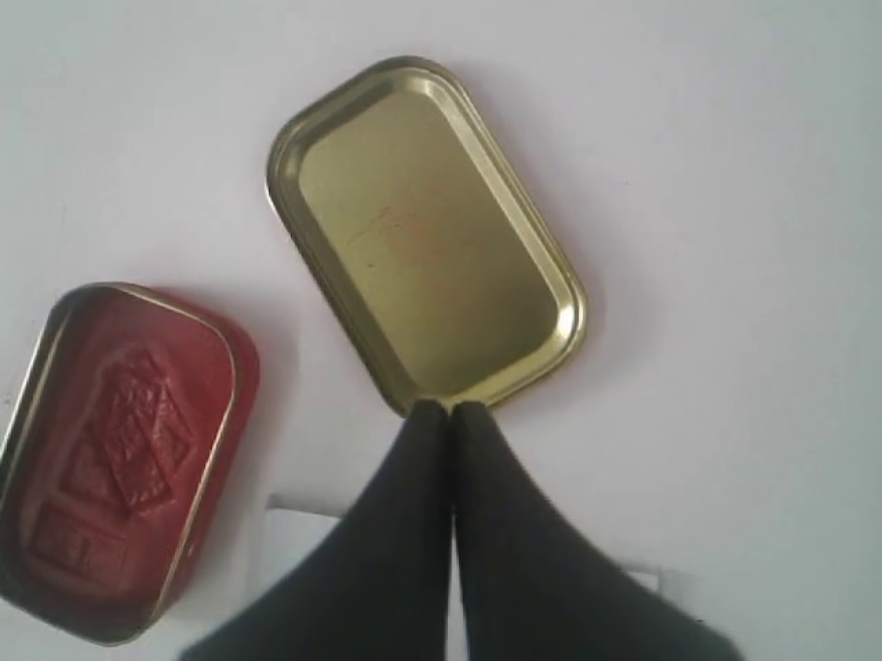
the tin lid located at (421, 234) breadth = 3.5in.
approx. length of the tin lid located at (421, 234) = 5.6in.
